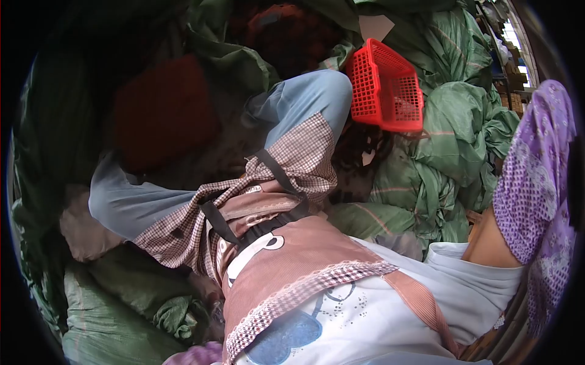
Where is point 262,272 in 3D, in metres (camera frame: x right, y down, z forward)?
(-0.037, 0.100, 0.191)

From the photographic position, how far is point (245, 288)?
0.186 m

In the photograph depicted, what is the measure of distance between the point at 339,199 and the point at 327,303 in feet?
2.580

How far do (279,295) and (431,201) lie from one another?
1.040 metres

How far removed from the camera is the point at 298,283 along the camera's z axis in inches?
5.81

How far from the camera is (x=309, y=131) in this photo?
37.2 centimetres

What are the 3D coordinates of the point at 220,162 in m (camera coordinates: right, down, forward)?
(-0.292, -0.083, 0.692)

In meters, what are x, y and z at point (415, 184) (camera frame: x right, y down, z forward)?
(0.647, 0.003, 0.866)

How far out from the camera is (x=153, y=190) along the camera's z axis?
330 mm

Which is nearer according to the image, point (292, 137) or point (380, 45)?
point (292, 137)

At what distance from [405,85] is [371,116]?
565 mm

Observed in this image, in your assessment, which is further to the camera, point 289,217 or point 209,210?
point 289,217

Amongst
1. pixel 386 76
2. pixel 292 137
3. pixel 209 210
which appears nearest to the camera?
pixel 209 210

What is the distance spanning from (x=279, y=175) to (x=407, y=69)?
0.974 metres

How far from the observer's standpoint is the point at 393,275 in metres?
0.145

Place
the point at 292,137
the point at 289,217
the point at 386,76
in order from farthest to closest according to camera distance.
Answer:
the point at 386,76 > the point at 292,137 > the point at 289,217

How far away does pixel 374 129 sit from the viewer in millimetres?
924

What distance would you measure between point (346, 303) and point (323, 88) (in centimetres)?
37.5

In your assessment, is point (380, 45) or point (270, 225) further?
point (380, 45)

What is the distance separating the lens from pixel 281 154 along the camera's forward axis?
0.390m

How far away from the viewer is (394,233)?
751 millimetres

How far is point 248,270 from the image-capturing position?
0.684 ft

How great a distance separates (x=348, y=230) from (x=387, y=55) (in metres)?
0.840
